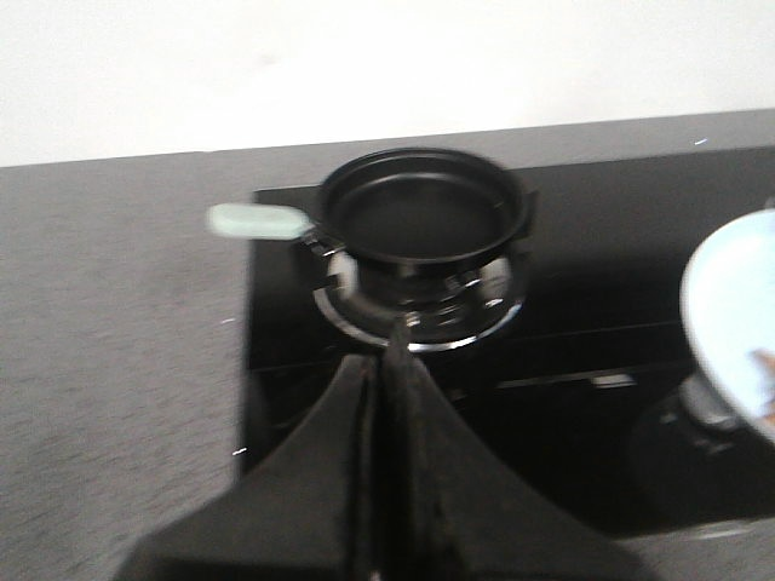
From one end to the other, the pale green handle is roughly 6.9 cm.
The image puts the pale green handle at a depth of 38.6 cm.
